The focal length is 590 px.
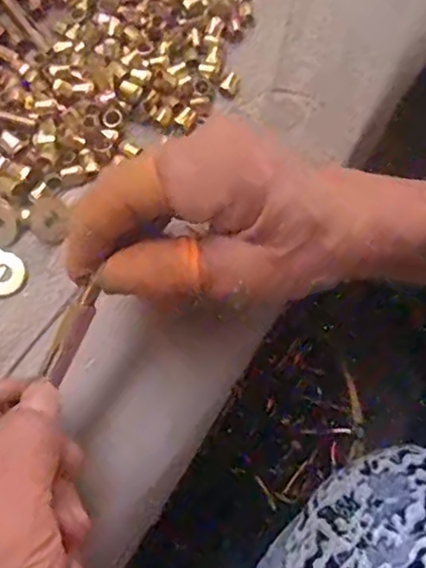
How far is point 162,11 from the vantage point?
32.1cm

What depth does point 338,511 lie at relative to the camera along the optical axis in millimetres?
328

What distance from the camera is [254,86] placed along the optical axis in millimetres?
321

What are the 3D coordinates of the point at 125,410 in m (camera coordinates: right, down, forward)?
(-0.040, 0.057, 0.273)

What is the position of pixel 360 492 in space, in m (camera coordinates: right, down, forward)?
(0.080, 0.112, 0.331)

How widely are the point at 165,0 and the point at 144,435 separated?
0.766 feet

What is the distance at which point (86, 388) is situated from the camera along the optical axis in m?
0.26

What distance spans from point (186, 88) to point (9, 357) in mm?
164

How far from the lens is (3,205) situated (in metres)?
0.28

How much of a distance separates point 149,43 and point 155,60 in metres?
0.01

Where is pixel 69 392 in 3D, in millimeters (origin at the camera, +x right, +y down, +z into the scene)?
(-61, 45, 253)

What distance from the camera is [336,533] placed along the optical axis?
321 mm

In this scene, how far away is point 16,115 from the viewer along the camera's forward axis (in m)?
0.29

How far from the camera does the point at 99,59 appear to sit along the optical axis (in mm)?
307

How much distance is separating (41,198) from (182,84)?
0.322 feet

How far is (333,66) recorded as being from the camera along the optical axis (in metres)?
0.33
